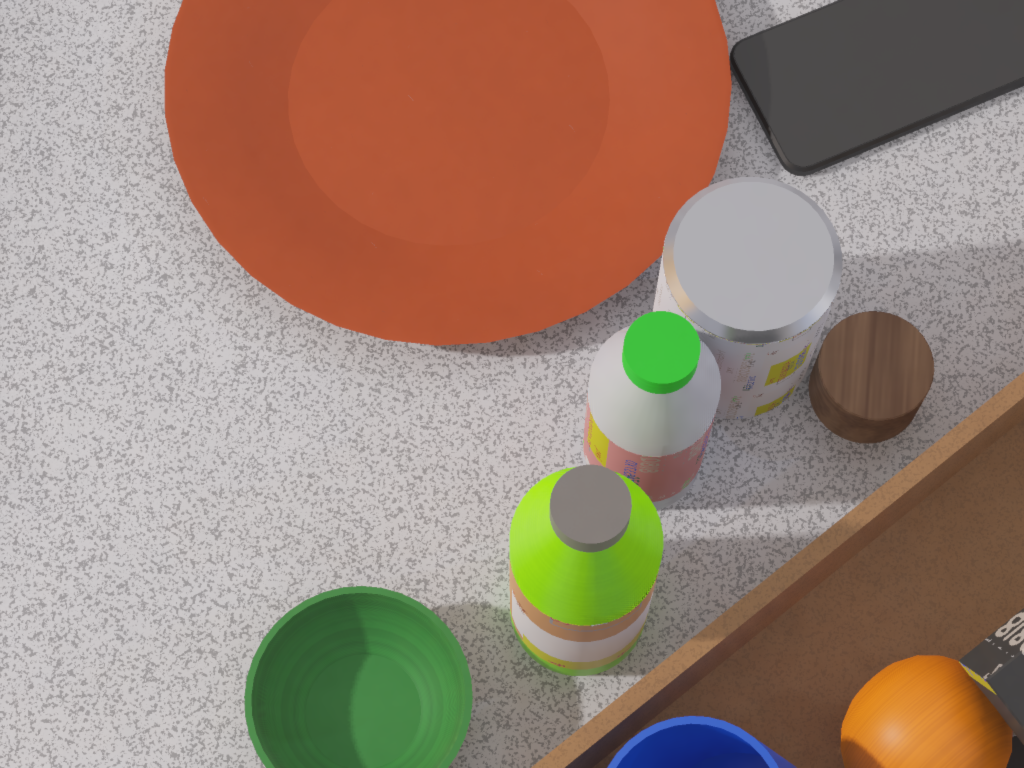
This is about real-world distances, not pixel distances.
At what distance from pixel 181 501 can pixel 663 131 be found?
28.0cm

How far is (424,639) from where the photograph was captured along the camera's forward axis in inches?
37.21

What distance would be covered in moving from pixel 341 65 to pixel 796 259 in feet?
0.872

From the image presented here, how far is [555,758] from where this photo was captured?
0.873 metres

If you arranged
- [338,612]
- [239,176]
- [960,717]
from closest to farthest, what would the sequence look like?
1. [960,717]
2. [338,612]
3. [239,176]

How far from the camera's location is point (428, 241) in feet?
3.346

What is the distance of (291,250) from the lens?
1006mm

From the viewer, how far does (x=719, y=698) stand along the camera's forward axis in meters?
0.953

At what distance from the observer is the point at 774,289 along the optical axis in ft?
2.948

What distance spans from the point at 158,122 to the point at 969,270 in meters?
0.387

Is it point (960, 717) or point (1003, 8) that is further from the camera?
point (1003, 8)

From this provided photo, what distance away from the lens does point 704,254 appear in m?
0.904

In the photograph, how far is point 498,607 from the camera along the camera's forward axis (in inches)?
38.15

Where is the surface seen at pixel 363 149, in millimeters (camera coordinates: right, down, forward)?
(-70, -110, 1035)

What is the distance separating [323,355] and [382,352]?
27 mm

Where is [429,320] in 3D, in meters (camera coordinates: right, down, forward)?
(-0.037, -0.029, 0.991)

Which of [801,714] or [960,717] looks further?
[801,714]

